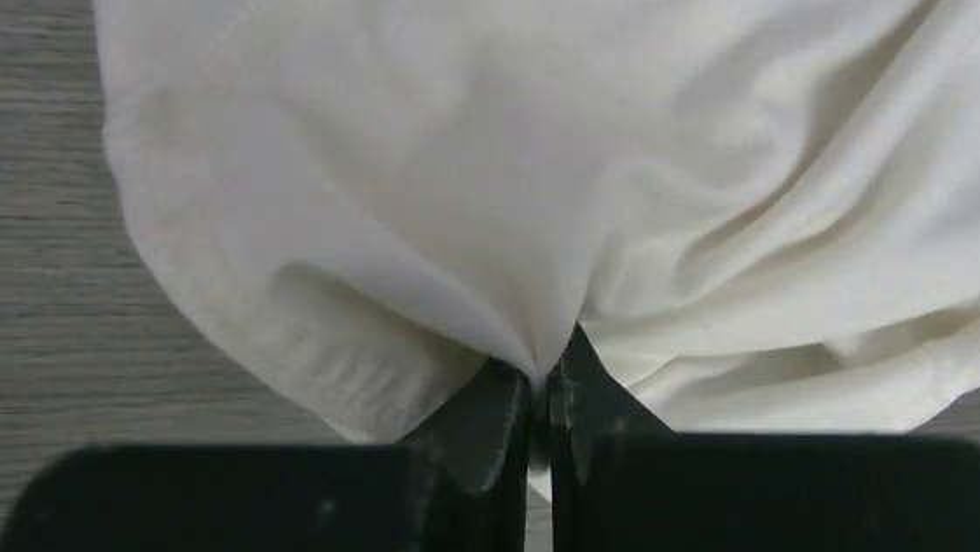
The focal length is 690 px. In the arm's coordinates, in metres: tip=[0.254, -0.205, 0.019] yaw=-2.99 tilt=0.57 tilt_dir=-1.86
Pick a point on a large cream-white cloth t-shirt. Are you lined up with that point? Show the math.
Large cream-white cloth t-shirt: pixel (752, 103)
Where the gripper would land: (543, 332)
Error right in the image: about 0.042 m
Error up in the image: about 0.049 m
Image right, in the arm's axes = (cos(yaw), sin(yaw)) = (cos(-2.99), sin(-2.99)) = (-0.989, -0.151)
Image up, in the arm's axes = (-sin(yaw), cos(yaw)) = (0.151, -0.989)
Move = error right * image right + error up * image up = 0.042 * (-0.989, -0.151) + 0.049 * (0.151, -0.989) = (-0.034, -0.055) m
New position = tip + move = (0.254, -0.205) + (-0.034, -0.055) = (0.220, -0.260) m
Distance to move = sqrt((-0.034)^2 + (-0.055)^2) = 0.065 m
Lined up (within 0.02 m)? 0.065 >= 0.02, so no
